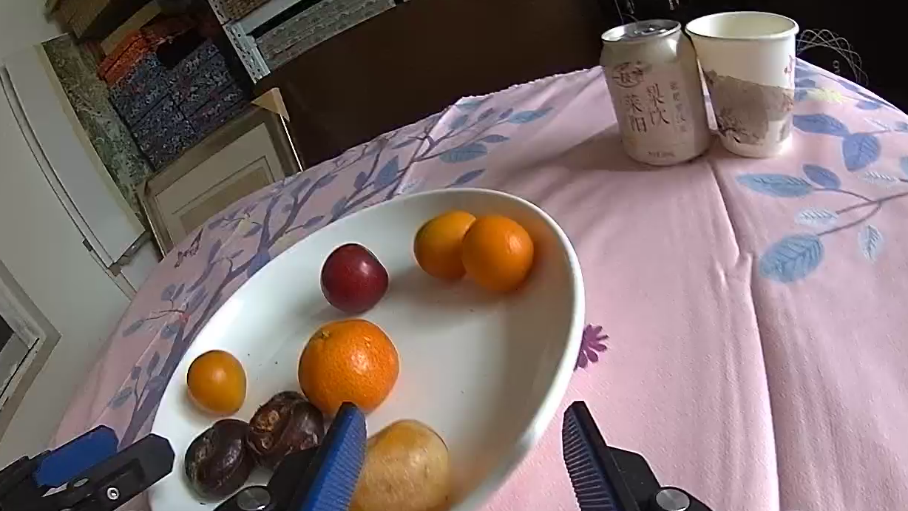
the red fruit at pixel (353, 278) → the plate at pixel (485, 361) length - 9.5cm
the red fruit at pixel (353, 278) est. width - 3.9cm
